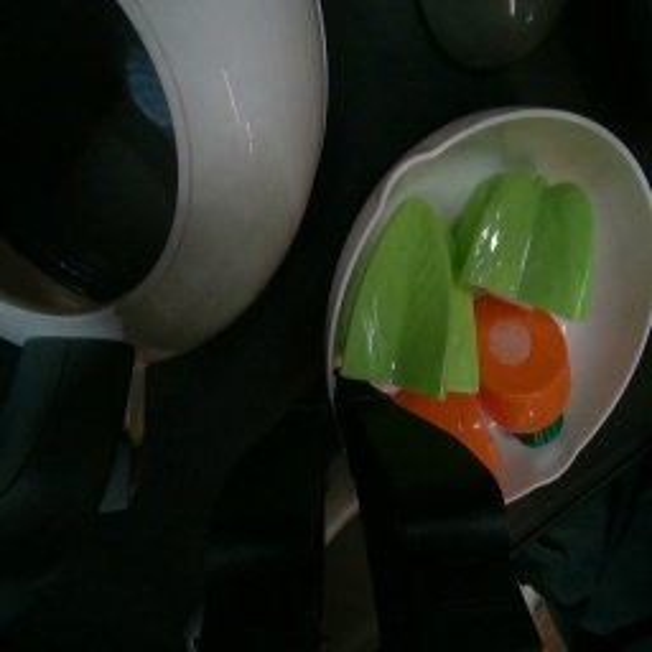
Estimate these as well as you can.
> How far into the scene is the point at <431, 538>, counting from the camera, in metres?
0.071m
> Estimate the camera's range to the point at <418, 571>. Measure in metres.
0.071m
> Please determine how far apart the point at <418, 571> and the point at <431, 538> are. Measure in metres.
0.005m
